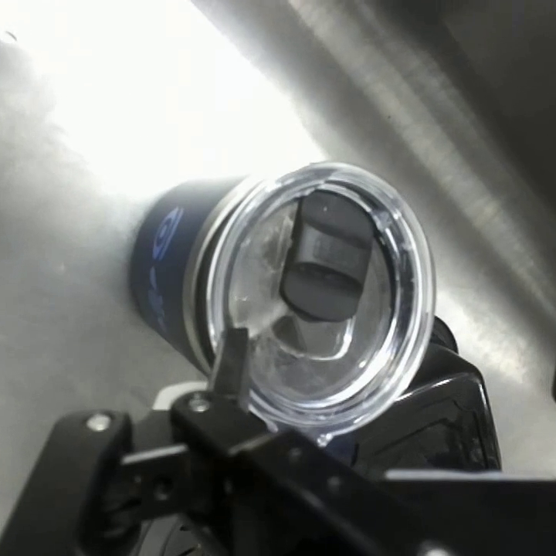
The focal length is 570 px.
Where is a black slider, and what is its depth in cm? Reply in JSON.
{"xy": [323, 275], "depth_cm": 18.2}
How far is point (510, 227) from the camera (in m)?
0.352
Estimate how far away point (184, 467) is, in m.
0.113
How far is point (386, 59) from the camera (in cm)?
29.9
